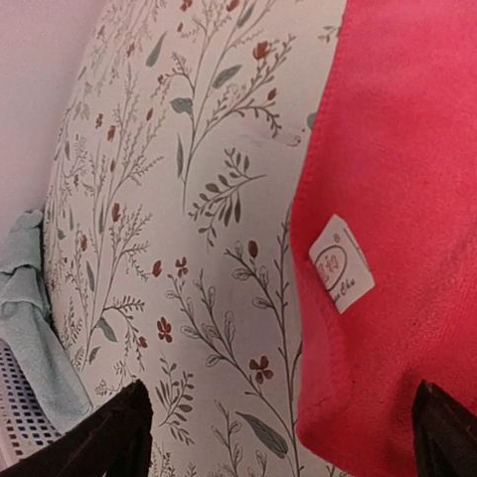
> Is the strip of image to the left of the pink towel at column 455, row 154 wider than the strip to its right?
yes
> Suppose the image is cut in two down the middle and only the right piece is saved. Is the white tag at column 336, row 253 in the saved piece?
yes
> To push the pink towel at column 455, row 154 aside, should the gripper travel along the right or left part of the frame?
right
